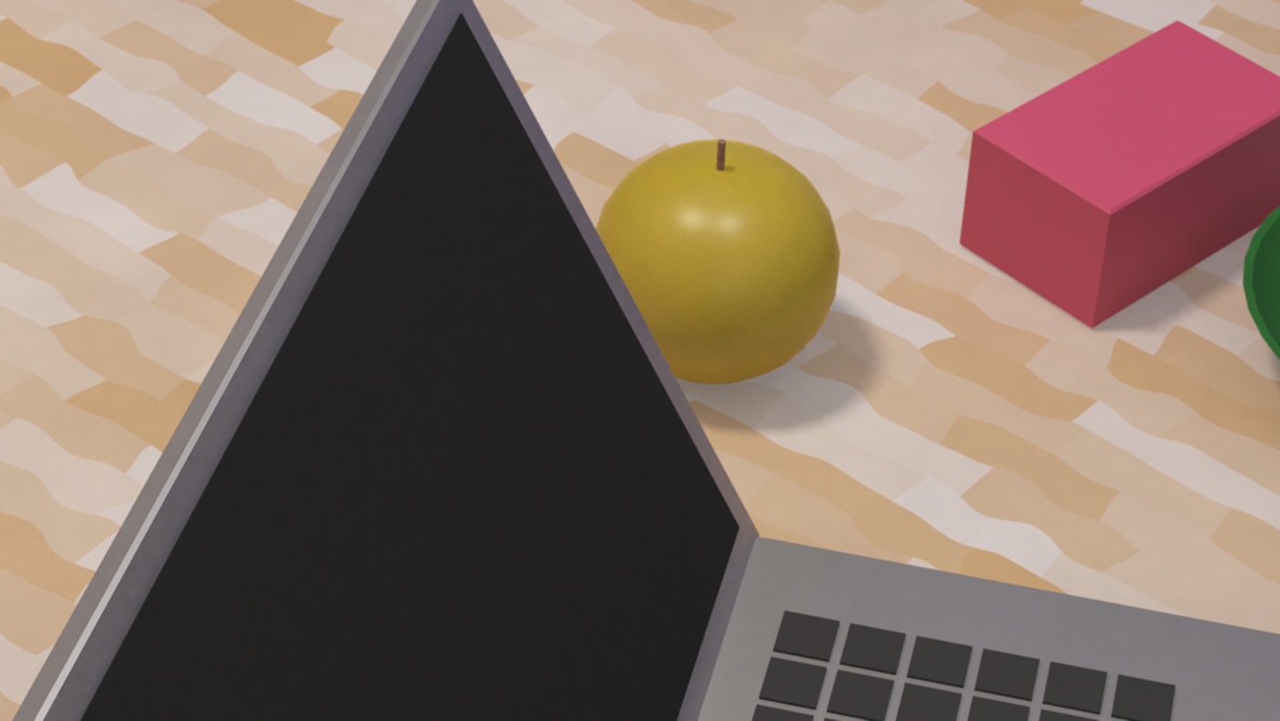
Input: From where the camera stands, is the surface at (543,244) or the block at (1126,173) closer?
Output: the surface at (543,244)
Input: Tell me the distance from the viewpoint to the surface at (602,660).
Output: approximately 776 mm
Input: distance from camera to the surface at (1148,69)?
Output: approximately 1005 mm
Input: What's the camera depth reading for the surface at (434,147)?
Output: approximately 750 mm
Input: Compute the norm of the vector from the block at (1126,173) to the surface at (345,87).
Output: approximately 285 mm
Input: Estimate the distance from the camera to the surface at (25,708).
Output: approximately 576 mm
